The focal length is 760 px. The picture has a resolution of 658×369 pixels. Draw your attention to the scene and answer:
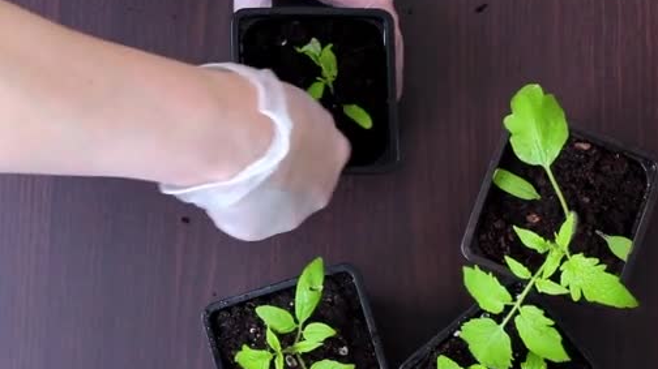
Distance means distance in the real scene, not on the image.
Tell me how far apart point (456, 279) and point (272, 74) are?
24 centimetres

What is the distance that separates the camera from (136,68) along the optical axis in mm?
409

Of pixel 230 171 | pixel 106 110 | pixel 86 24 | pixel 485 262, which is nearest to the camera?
pixel 106 110

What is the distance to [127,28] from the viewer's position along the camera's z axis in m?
0.69

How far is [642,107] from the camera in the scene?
650 millimetres

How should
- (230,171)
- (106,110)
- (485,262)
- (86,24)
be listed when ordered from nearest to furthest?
(106,110) < (230,171) < (485,262) < (86,24)

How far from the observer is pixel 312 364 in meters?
0.56

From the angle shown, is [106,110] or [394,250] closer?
[106,110]

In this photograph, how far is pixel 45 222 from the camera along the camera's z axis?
67 cm

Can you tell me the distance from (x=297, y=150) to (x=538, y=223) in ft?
0.66

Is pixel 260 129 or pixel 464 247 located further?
pixel 464 247

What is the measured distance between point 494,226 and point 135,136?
0.30 metres

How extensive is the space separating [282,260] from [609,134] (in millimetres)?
302

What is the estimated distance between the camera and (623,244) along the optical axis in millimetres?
540

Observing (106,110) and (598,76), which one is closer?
(106,110)

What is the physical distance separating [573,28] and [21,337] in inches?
21.5

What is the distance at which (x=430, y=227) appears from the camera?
649mm

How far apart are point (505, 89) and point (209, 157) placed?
12.2 inches

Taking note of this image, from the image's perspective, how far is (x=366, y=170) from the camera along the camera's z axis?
1.98 feet

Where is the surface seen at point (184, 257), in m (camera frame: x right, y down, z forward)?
(-0.12, 0.06, 0.65)

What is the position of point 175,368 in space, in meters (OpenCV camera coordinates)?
(-0.13, 0.15, 0.64)

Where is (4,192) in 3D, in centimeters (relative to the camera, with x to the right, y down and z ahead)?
(-28, 1, 67)

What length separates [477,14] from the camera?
674 millimetres
